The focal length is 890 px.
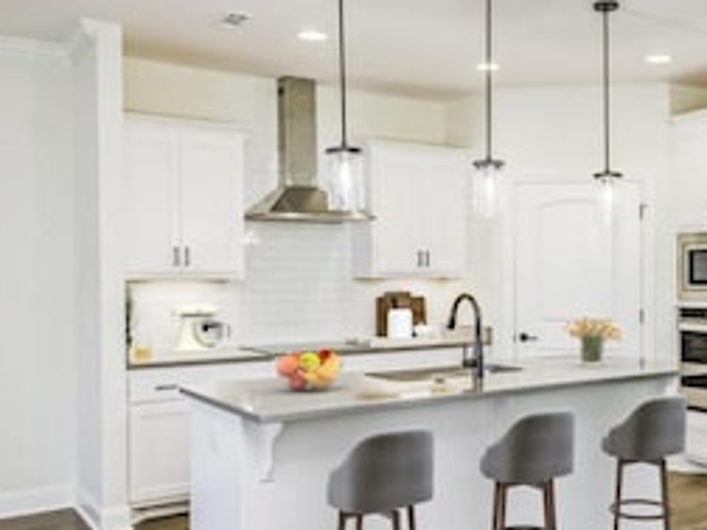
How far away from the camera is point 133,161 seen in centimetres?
555

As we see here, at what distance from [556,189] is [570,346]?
3.70 feet

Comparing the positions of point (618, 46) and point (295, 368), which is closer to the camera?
point (295, 368)

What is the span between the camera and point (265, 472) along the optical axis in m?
3.47

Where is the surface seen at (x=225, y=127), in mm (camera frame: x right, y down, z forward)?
(-769, -867, 5835)

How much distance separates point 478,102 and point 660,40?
1822mm

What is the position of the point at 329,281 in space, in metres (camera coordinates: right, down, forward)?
(-0.14, 0.12, 6.52)

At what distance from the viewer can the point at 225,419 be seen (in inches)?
145

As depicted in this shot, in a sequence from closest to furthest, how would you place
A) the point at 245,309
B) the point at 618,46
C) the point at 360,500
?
the point at 360,500, the point at 618,46, the point at 245,309

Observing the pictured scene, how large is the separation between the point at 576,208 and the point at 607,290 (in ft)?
2.03

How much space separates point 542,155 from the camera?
6.27m

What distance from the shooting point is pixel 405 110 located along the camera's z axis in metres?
6.91

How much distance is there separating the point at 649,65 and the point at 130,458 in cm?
397

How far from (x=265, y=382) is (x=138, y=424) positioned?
4.48 feet

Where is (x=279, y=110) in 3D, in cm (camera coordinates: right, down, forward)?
(-48, -107, 632)

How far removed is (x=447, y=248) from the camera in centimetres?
659

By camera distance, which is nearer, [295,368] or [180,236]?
[295,368]

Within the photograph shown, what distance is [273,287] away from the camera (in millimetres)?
6321

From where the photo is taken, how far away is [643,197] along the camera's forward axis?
19.6ft

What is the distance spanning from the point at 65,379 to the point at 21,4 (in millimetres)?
2165

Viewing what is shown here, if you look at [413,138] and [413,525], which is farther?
[413,138]

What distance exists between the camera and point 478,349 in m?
4.05

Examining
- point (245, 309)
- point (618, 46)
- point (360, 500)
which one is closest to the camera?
point (360, 500)
